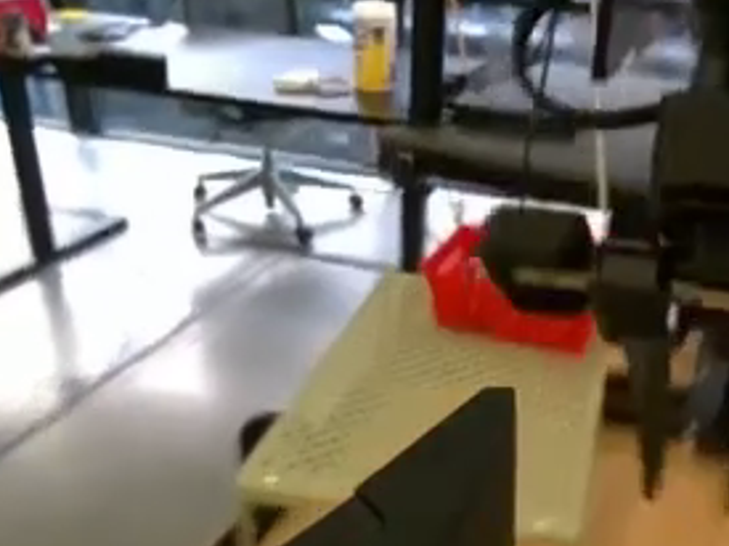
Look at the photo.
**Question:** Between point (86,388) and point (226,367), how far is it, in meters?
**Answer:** approx. 0.338 m

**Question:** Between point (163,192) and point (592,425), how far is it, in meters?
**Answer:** approx. 3.106 m

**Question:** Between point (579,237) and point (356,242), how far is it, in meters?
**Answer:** approx. 2.757 m

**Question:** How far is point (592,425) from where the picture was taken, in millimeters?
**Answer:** approx. 539 mm

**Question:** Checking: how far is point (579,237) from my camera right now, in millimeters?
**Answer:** approx. 304 mm

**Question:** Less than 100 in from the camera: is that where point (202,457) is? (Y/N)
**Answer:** Y

